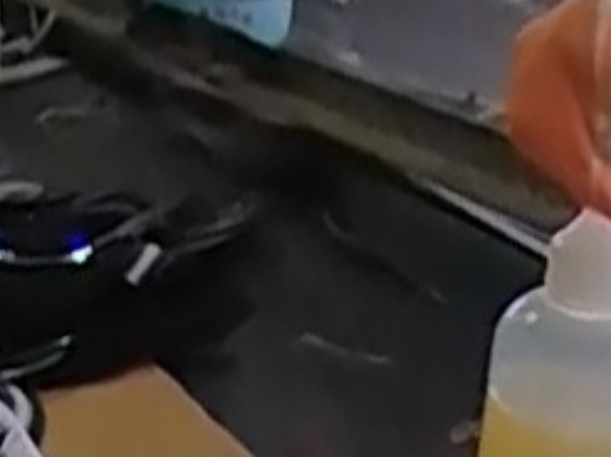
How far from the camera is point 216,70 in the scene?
3.147 feet

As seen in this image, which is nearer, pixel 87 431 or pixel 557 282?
pixel 557 282

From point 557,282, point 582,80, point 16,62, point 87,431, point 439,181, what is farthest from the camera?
point 16,62

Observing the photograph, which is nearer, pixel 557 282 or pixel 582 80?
pixel 582 80

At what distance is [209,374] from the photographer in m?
0.629

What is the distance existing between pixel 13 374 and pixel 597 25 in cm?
29.8

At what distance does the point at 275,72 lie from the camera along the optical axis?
97.3cm

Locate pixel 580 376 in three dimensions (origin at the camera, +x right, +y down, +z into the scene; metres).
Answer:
(0.079, 0.043, 0.453)

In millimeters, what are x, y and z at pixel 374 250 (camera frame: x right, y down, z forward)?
(34, 11, 779)

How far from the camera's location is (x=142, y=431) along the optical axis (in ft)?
1.888

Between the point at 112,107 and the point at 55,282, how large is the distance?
322 mm

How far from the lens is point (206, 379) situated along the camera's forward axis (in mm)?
624

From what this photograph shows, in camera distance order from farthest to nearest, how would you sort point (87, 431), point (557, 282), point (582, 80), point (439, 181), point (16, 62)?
point (16, 62) → point (439, 181) → point (87, 431) → point (557, 282) → point (582, 80)

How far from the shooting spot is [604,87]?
402mm

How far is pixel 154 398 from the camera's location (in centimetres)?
59.7

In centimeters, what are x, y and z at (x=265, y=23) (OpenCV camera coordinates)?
(-2.9, -14.7, 110.9)

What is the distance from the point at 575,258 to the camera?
0.450 m

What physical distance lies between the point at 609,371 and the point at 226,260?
30.6 centimetres

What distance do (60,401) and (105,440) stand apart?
1.55 inches

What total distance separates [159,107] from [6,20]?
0.194 meters

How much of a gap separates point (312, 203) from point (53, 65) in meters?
0.403

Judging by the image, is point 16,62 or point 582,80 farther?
point 16,62

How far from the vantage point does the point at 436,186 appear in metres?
0.773
